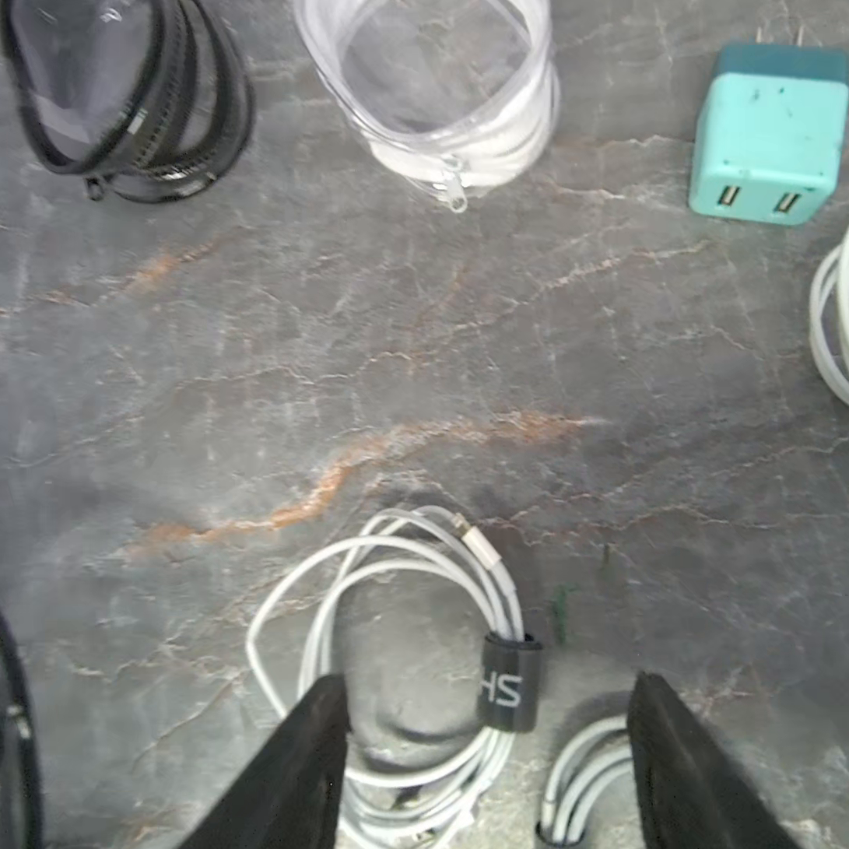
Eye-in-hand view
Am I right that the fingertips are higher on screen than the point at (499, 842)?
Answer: Yep.
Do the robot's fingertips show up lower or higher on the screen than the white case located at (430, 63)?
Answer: Lower.
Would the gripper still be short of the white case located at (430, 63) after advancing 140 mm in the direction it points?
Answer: Yep.
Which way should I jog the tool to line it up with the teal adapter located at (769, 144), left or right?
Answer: right
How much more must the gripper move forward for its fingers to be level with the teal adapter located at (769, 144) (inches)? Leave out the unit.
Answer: 4.7
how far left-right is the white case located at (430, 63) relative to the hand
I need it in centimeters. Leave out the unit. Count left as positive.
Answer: 2.4
